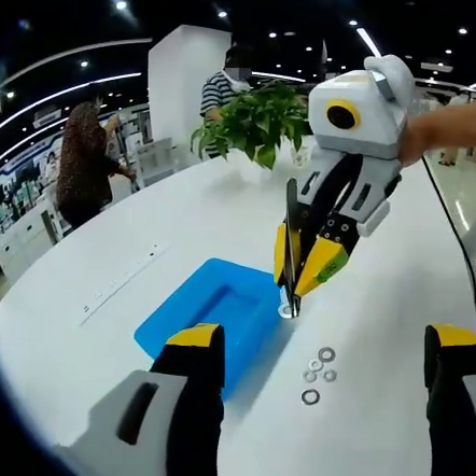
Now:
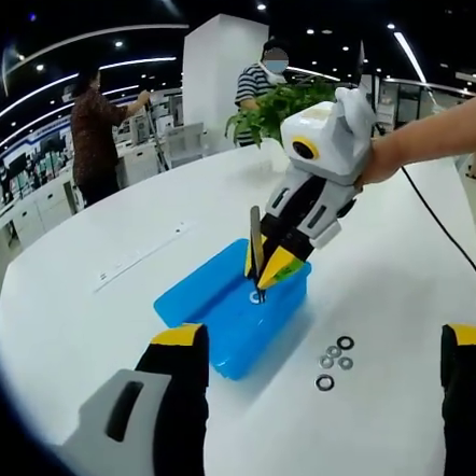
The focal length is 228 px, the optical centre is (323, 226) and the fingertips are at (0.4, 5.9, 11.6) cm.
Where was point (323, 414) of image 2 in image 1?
[311, 426]
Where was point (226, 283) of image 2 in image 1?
[204, 304]
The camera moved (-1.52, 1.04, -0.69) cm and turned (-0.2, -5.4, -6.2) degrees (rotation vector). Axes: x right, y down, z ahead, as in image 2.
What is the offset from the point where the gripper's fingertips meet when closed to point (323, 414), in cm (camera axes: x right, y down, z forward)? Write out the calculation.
Same point in image 1: (311, 426)
Lens distortion: too large to triangulate
Estimated depth ≈ 15.8 cm
Right of the camera ≈ 0.0 cm
Down from the camera ≈ 17.4 cm
From the fingertips = (right, down, depth) − fingertips = (0.0, 17.4, 15.8) − (0.4, 5.9, 11.6) = (-0.4, 11.5, 4.2) cm
Would the fingertips close on that exact spot? no
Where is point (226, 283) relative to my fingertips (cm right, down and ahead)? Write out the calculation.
Same point in image 1: (204, 304)
Lens distortion: too large to triangulate
Estimated depth ≈ 29.3 cm
Right of the camera ≈ -13.7 cm
Down from the camera ≈ 8.1 cm
From the fingertips = (right, down, depth) − fingertips = (-13.7, 8.1, 29.3) − (0.4, 5.9, 11.6) = (-14.1, 2.2, 17.7) cm
Would the fingertips close on that exact spot? no
